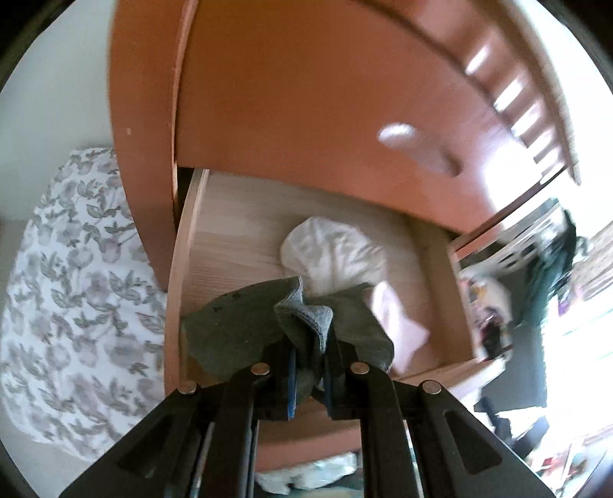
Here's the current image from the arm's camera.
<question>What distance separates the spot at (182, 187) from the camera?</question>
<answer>It's roughly 18.1 centimeters from the lens.</answer>
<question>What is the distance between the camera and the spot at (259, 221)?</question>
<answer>27.1 centimeters, roughly.</answer>
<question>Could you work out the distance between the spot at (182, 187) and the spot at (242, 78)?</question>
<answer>Roughly 11.6 centimeters in a straight line.</answer>
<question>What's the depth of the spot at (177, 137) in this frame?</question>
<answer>Somewhere near 12.6 centimeters.</answer>
